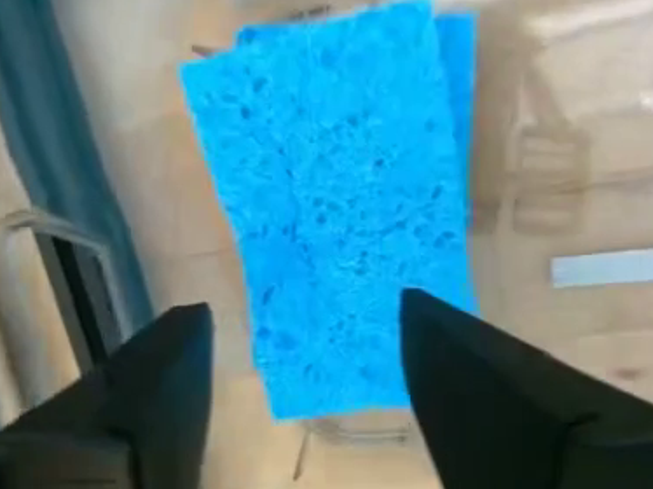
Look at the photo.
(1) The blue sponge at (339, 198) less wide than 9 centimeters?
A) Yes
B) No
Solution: A
